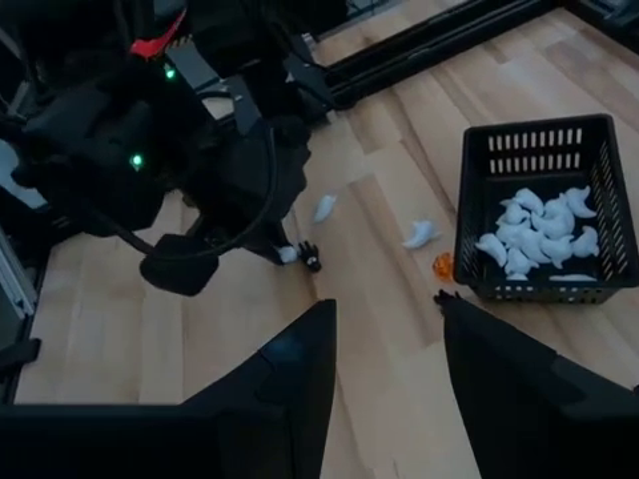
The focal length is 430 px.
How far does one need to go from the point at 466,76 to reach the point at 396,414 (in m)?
0.386

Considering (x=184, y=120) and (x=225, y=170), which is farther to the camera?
(x=225, y=170)

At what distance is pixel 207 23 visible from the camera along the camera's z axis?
433mm

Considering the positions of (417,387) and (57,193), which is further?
(417,387)

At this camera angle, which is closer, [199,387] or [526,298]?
[526,298]

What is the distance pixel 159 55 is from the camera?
0.263 meters

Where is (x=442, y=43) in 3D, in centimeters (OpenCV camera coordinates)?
(15.2, -24.2, 52.7)

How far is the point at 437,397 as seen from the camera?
0.304 metres

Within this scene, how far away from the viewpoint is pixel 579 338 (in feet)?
0.951

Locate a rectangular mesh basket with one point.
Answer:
[546, 140]

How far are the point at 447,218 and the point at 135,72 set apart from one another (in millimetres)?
271

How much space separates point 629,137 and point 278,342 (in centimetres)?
41.7

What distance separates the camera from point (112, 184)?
24.0 cm

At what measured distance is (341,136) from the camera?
0.513 metres

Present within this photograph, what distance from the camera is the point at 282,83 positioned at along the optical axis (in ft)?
1.692

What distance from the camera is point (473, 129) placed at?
1.199 feet

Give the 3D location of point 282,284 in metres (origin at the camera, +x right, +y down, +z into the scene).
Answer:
(-0.034, 0.042, 0.415)

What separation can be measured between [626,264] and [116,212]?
12.14 inches
